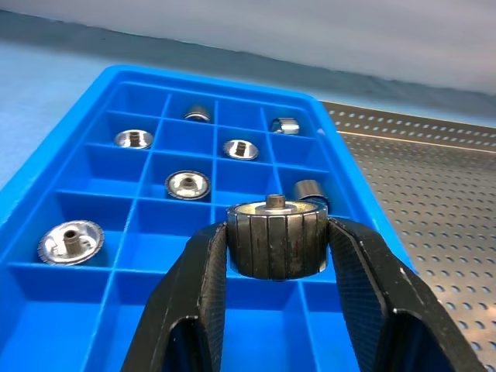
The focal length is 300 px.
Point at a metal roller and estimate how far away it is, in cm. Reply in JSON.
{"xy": [272, 239], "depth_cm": 9.6}
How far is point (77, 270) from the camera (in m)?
0.15
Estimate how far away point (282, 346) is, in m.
0.17
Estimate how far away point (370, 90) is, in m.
0.57
